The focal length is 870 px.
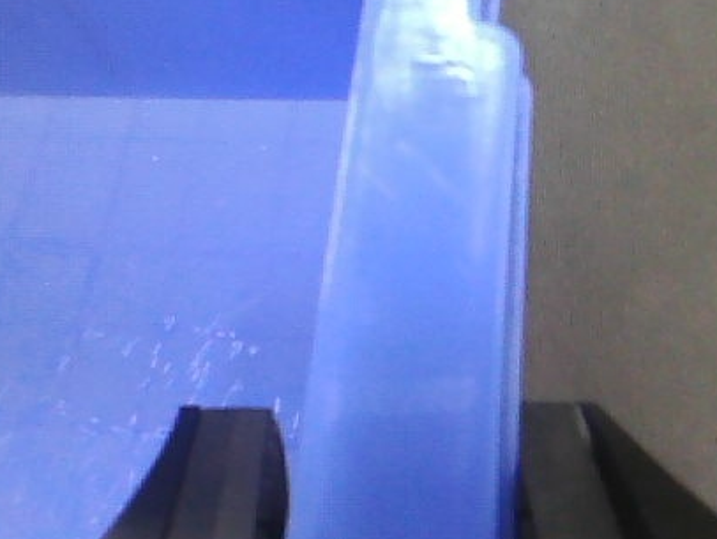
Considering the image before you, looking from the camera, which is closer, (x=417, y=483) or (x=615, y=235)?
(x=417, y=483)

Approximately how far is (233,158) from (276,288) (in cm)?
5.2

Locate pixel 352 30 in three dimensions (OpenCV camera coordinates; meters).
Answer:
(-0.002, -0.079, 0.283)

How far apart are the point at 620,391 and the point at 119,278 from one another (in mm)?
263

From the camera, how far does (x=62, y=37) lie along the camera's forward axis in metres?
0.291

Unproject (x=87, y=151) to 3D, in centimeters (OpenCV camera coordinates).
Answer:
(-9.8, -4.3, 31.6)

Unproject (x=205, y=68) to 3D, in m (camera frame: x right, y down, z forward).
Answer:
(-0.052, -0.069, 0.299)

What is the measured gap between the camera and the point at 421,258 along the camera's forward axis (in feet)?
0.320

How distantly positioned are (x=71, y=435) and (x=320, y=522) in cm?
21.1

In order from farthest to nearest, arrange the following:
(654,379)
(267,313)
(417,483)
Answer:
1. (654,379)
2. (267,313)
3. (417,483)

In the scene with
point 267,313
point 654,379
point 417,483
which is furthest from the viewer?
point 654,379

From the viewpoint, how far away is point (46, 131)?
1.056 feet

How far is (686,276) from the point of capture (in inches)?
18.44

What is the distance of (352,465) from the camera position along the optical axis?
9.0cm

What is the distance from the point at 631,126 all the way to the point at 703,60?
0.074m

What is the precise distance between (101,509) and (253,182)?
11.5 cm

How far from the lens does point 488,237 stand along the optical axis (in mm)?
99

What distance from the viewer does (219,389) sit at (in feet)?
0.914

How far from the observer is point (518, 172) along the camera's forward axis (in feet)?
0.342

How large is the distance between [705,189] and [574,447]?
0.434 meters

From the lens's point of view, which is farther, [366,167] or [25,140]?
[25,140]

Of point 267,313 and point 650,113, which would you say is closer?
point 267,313

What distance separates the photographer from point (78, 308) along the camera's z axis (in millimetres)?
295
